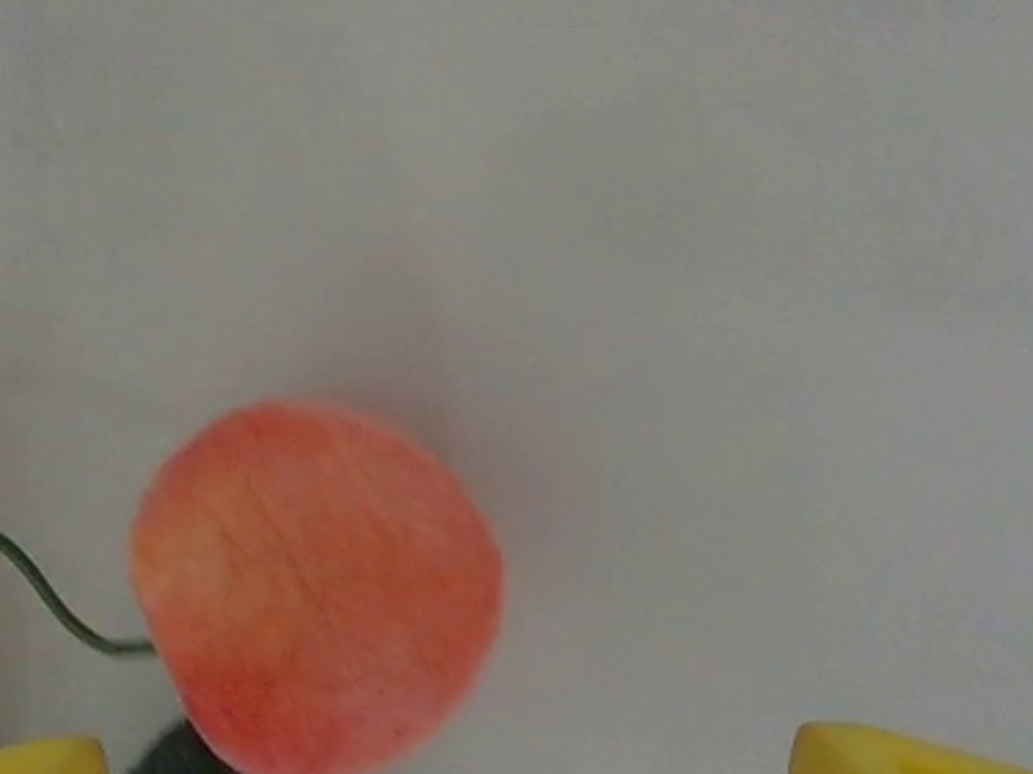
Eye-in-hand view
Q1. A hand reaching in from which edge of the photo is less likely to knock the red-orange round fruit seen at 315,566, right or left?
A1. Right

Q2. Which half of a mirrored copy of this photo contains the part of the white basket seen at 769,139, right or left?
A2. Left

